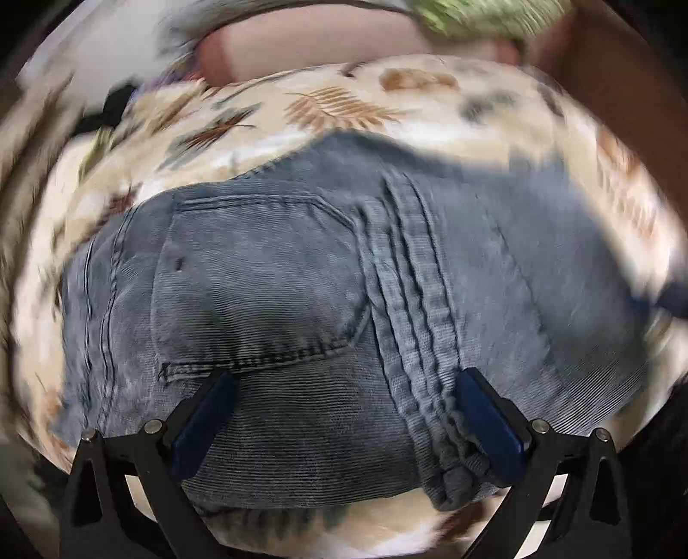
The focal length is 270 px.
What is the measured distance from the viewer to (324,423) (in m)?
0.10

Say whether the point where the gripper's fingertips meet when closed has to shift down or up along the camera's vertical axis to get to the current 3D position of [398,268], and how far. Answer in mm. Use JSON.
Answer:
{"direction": "up", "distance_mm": 49}

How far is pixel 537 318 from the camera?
0.392 ft

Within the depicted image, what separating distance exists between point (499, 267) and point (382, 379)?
0.309ft

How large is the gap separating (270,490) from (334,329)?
0.266ft

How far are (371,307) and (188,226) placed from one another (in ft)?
0.40

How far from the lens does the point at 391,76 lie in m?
0.31

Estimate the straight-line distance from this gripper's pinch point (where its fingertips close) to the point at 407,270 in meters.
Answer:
0.06

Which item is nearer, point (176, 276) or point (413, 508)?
point (413, 508)

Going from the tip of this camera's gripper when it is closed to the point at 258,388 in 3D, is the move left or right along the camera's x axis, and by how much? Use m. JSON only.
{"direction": "left", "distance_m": 0.037}

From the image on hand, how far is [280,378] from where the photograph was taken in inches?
4.27

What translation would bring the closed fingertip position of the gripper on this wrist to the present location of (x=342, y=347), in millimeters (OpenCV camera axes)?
(0, -11, -13)

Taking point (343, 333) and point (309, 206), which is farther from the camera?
point (309, 206)

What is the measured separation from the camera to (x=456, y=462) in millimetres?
93

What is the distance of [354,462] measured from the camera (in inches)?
3.89

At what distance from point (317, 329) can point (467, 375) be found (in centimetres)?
7.0

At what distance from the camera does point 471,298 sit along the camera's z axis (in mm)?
125

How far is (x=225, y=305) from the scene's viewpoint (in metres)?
0.12

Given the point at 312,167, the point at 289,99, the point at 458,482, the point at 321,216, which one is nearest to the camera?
the point at 458,482

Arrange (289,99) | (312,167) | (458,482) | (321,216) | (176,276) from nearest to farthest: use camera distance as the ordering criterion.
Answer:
(458,482), (176,276), (321,216), (312,167), (289,99)

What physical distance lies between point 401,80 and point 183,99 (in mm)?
445

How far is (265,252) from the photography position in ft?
0.46

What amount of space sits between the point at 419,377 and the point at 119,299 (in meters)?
0.17

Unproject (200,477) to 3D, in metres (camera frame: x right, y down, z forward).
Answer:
(-0.063, 0.080, 0.083)

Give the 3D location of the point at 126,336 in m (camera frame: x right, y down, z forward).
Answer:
(-0.120, 0.023, 0.109)

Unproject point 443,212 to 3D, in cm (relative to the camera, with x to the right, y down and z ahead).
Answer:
(6.2, -5.1, 15.0)
